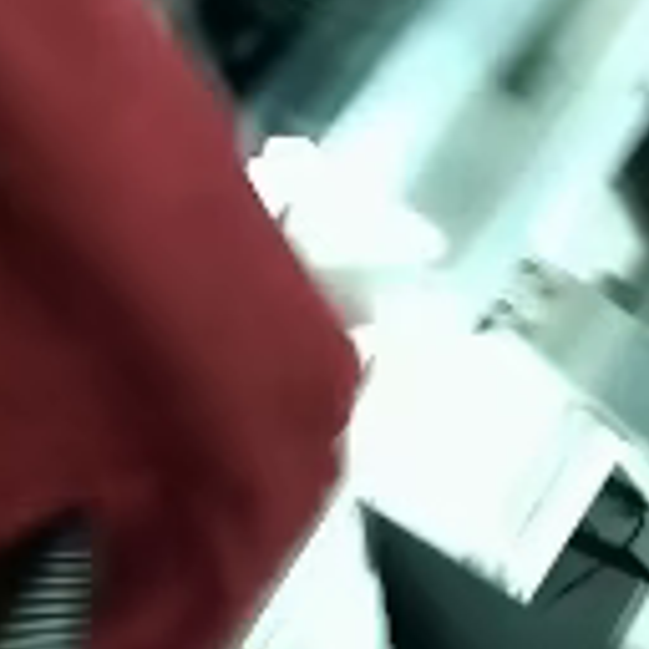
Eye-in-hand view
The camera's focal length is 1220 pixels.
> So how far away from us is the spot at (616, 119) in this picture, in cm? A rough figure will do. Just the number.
51
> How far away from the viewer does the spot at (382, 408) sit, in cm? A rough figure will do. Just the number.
47
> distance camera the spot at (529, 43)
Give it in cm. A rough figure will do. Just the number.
47
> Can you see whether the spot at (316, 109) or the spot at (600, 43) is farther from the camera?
spot at (600, 43)
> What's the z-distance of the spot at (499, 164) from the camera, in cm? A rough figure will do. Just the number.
48
